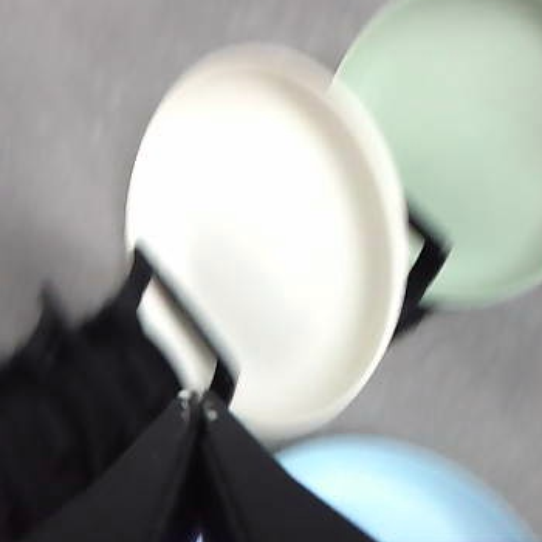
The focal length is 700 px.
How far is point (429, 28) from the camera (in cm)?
44.5
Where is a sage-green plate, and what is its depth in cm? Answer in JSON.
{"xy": [496, 126], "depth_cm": 43.4}
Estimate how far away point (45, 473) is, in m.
0.398
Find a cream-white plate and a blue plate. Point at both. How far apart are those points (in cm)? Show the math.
Cream-white plate: pixel (273, 234), depth ~ 39.7 cm
Blue plate: pixel (403, 497), depth ~ 40.5 cm
Difference in the image plane ~ 16.9 cm
Depth difference = 40.5 - 39.7 = 0.8 cm
Straight-line distance = sqrt(difference in the image plane**2 + depth difference**2) = sqrt(16.9**2 + 0.8**2) = 16.9 cm
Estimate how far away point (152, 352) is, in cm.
43.8
